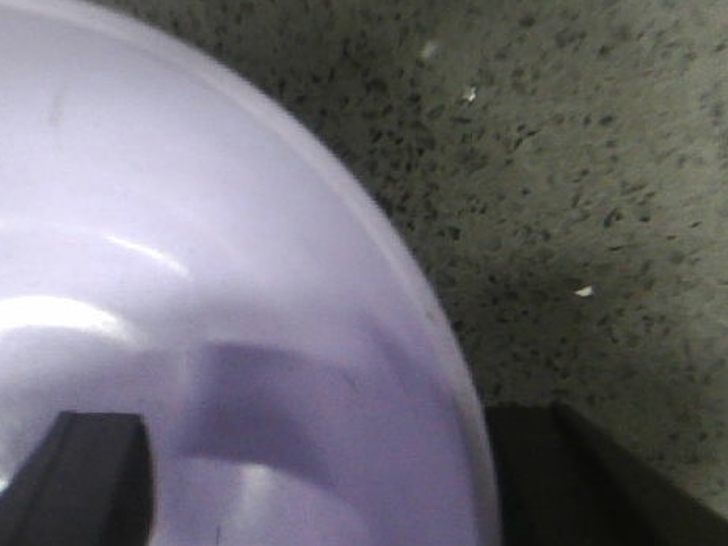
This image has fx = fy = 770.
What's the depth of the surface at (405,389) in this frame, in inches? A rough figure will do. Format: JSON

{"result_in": 4}

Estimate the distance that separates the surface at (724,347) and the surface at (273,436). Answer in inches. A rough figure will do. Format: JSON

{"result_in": 4}

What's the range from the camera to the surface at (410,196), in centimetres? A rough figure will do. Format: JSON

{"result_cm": 15}

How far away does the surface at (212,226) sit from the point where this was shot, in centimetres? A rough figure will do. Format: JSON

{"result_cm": 12}

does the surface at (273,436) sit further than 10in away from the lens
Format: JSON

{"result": false}

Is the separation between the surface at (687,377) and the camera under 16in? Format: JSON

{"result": true}

